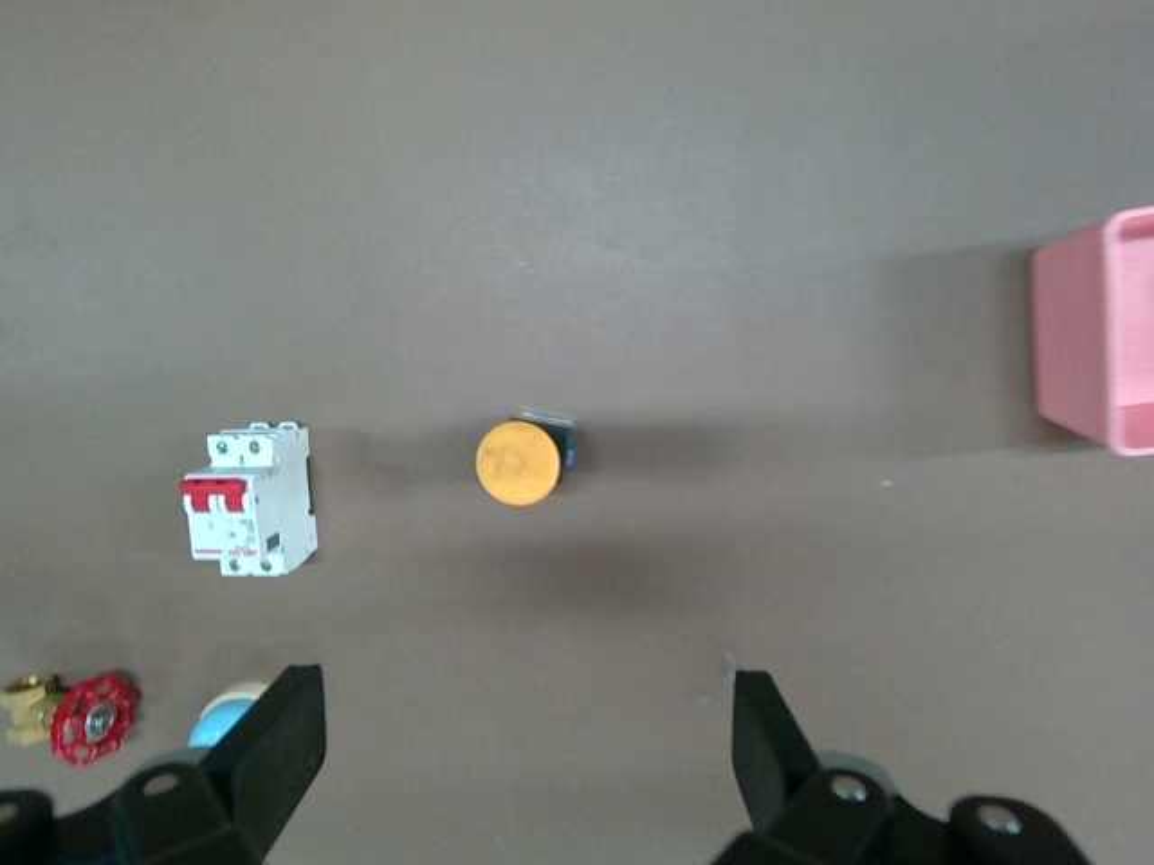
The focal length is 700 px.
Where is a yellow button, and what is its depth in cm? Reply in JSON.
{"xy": [518, 458], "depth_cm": 31.8}
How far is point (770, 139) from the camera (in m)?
0.366
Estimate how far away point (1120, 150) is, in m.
0.358
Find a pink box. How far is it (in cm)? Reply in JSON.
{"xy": [1091, 274], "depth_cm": 31.5}
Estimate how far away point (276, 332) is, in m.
0.395
